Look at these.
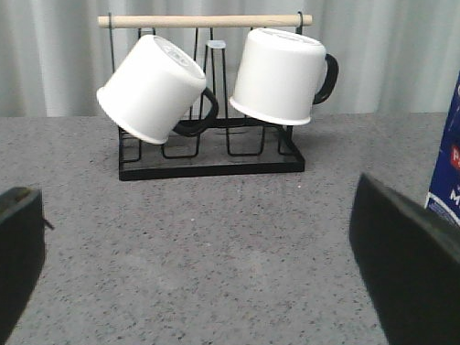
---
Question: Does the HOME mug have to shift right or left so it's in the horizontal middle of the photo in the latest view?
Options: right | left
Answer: right

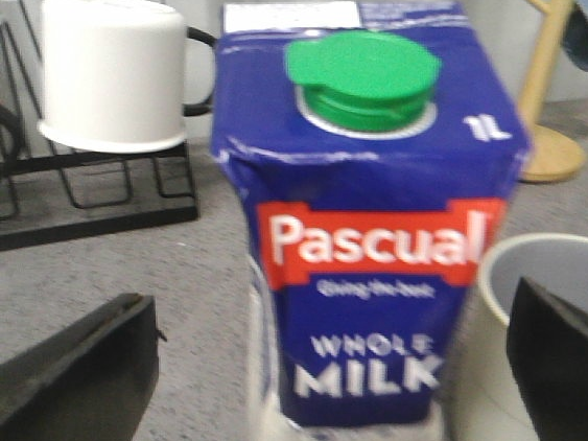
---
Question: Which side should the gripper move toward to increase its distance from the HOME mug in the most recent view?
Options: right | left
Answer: right

